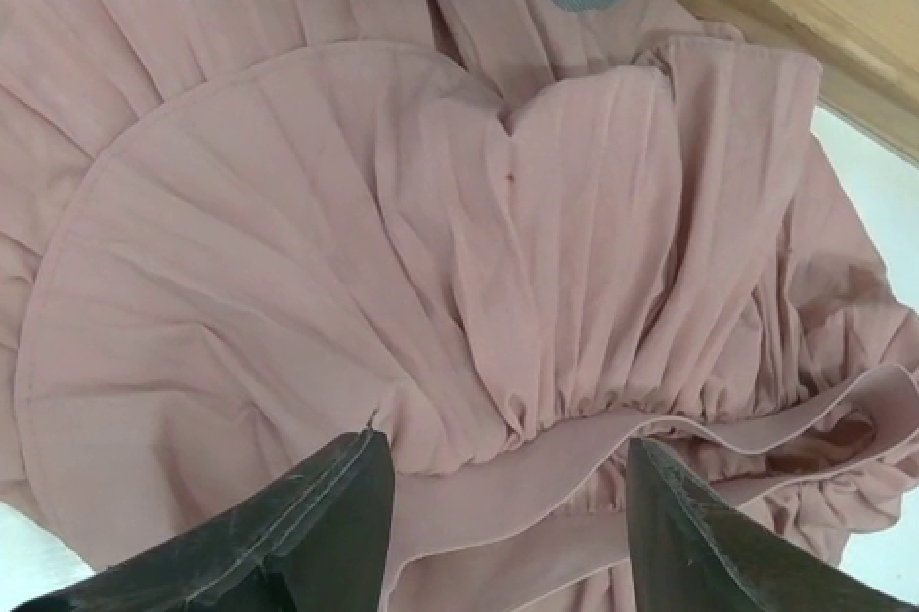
Where in the image do you see the skirt, and how far from the camera (in inches)? <339, 253>, 12.8 in
